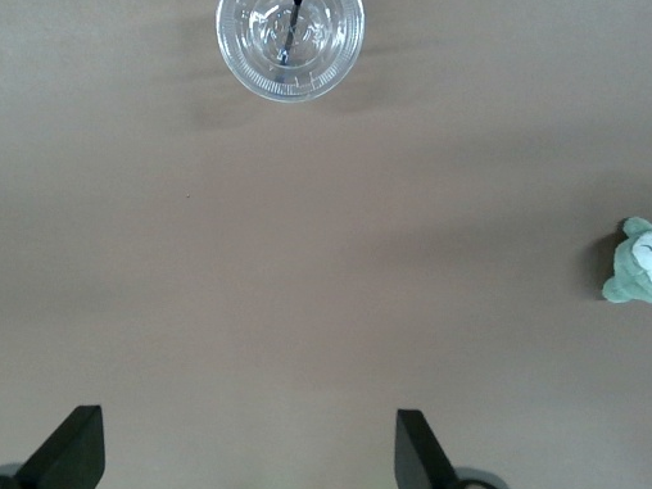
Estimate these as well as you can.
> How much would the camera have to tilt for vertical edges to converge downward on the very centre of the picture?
20°
